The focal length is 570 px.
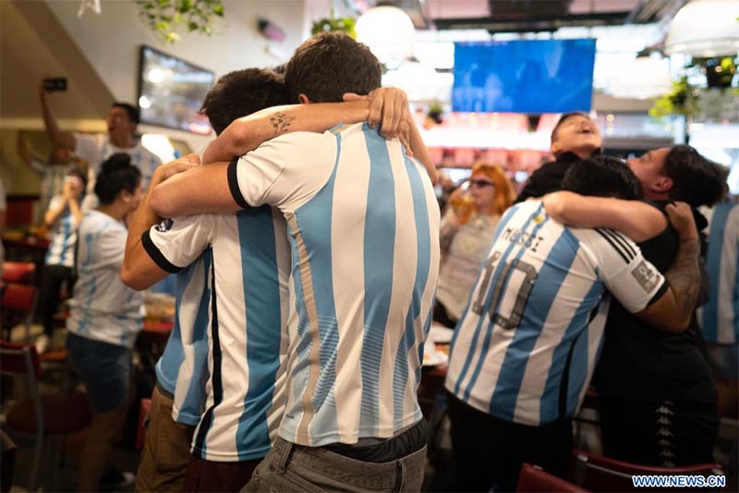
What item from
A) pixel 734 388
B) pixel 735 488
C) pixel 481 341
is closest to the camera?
pixel 481 341

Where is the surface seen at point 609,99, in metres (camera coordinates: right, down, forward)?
(5.19, -3.18, 12.44)

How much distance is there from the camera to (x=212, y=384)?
128 cm

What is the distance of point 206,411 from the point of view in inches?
49.9

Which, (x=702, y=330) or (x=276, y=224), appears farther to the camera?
(x=702, y=330)

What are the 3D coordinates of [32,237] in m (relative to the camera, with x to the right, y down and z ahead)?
(-3.99, -0.11, 6.81)

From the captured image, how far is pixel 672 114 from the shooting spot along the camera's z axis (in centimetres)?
550

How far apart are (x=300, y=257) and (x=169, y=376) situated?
0.55 m

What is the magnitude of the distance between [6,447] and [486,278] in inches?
58.7

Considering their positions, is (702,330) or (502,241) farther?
(702,330)

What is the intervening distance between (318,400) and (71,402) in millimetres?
2259

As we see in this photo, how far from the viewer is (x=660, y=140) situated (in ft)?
41.1

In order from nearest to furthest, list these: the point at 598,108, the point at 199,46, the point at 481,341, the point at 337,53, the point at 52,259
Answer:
1. the point at 337,53
2. the point at 481,341
3. the point at 52,259
4. the point at 199,46
5. the point at 598,108

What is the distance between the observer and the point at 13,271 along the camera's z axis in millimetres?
4438

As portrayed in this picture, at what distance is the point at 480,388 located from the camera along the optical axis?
1.95 meters

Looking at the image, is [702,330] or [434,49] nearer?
[702,330]

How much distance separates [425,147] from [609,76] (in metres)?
5.15

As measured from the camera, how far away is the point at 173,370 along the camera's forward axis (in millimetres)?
1410

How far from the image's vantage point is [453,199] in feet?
12.6

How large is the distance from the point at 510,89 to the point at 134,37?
11.2 feet

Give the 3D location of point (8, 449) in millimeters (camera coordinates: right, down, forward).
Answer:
(-848, 478, 1349)

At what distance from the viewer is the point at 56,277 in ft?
15.9

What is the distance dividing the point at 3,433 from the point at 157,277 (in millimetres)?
543
